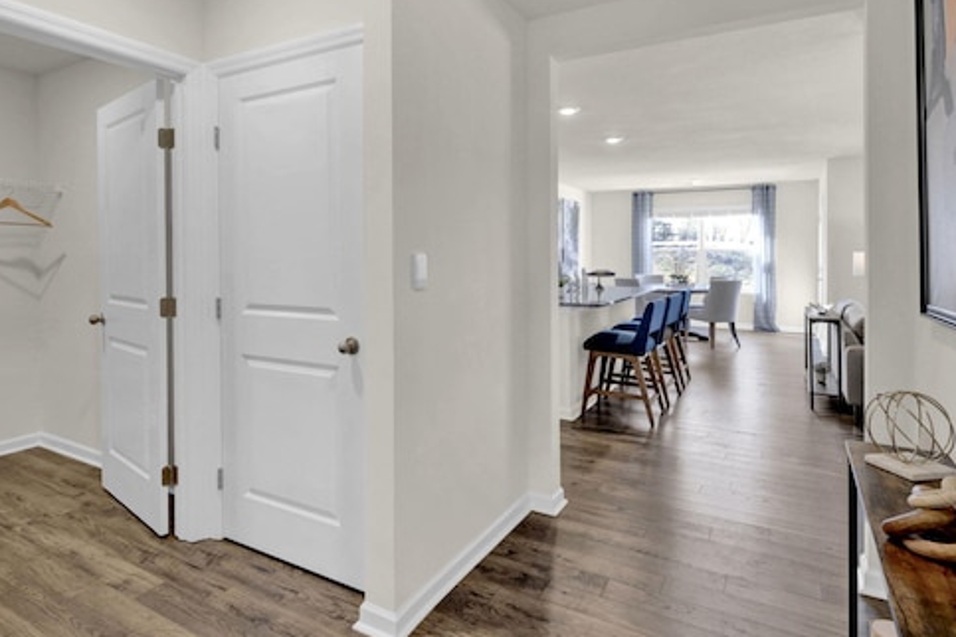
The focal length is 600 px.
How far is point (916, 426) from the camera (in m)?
1.935
